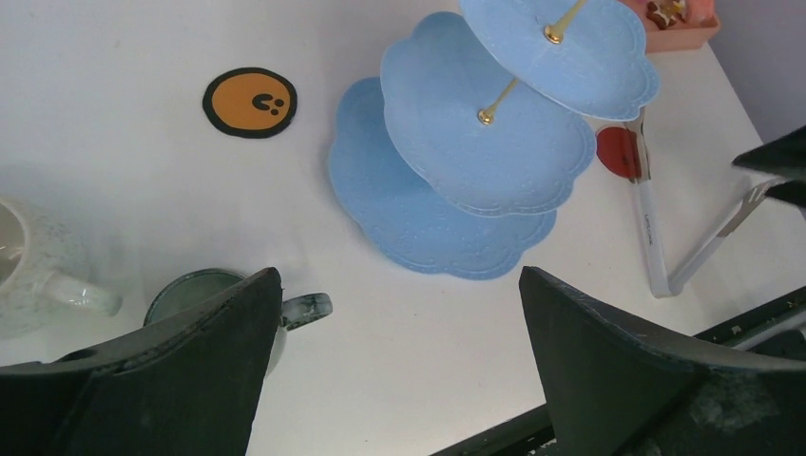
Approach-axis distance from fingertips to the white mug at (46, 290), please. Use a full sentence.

Looking down the gripper's axis, the fingertips are behind the white mug at (46, 290) by 2.0 inches.

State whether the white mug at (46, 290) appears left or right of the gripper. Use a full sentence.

To grasp the white mug at (46, 290), the jaws have to slide left.

